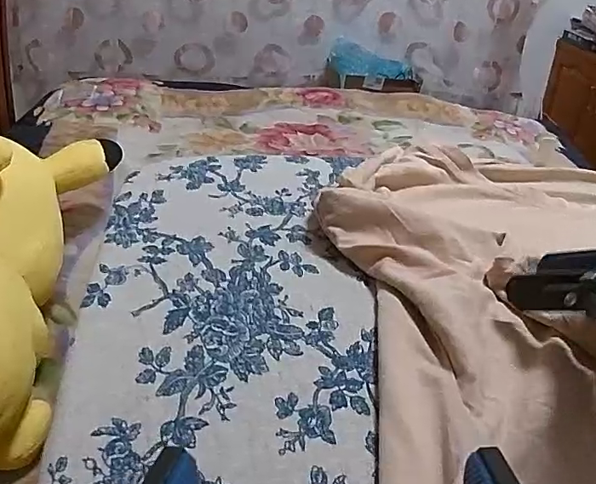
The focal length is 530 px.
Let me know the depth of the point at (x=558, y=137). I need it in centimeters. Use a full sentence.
The depth of the point at (x=558, y=137) is 145.5 centimeters.

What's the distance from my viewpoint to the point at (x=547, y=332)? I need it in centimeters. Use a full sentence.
Relative to the camera, the point at (x=547, y=332) sits at a depth of 22.9 centimeters.

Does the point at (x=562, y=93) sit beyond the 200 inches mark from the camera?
no

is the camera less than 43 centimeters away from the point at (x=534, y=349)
yes

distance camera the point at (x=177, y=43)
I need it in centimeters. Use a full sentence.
The distance from the camera to the point at (x=177, y=43) is 192.4 centimeters.

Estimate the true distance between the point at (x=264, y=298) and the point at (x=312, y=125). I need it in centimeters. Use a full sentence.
The point at (x=264, y=298) and the point at (x=312, y=125) sit about 105.2 centimeters from each other.

